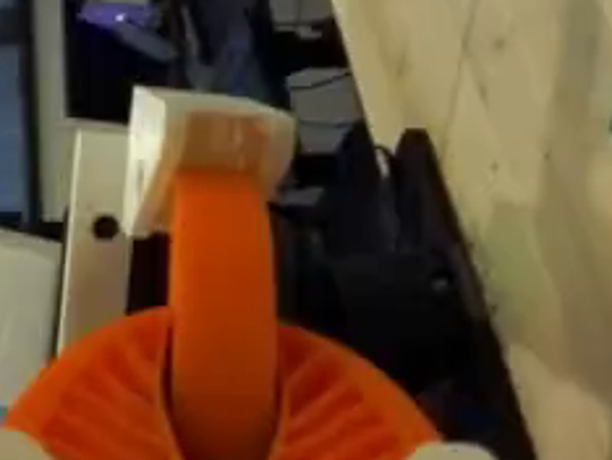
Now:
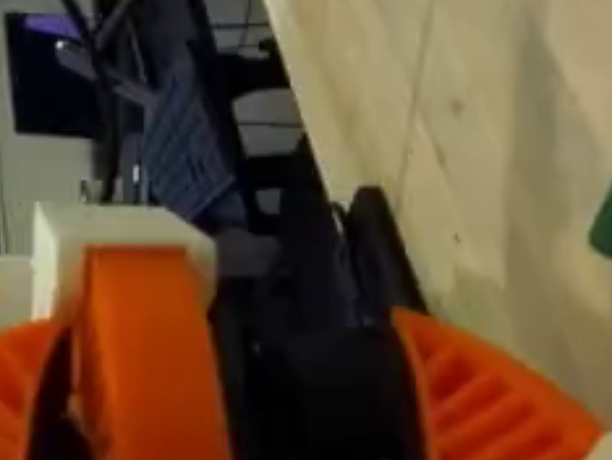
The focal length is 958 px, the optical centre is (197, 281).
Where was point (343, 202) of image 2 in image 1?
[389, 144]
